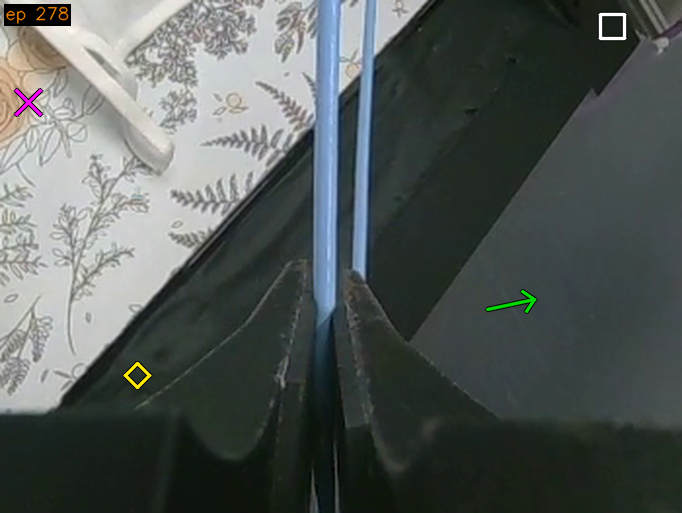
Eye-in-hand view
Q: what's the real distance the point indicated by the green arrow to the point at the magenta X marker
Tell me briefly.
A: They're about 12.5 inches apart.
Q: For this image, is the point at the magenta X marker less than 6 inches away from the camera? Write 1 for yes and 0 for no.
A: 0
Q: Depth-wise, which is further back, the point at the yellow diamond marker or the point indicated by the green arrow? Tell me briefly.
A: Farther: the point indicated by the green arrow
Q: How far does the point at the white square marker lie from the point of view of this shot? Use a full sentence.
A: The point at the white square marker sits about 20.5 inches away.
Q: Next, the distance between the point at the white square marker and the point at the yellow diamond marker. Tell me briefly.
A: 15.4 inches
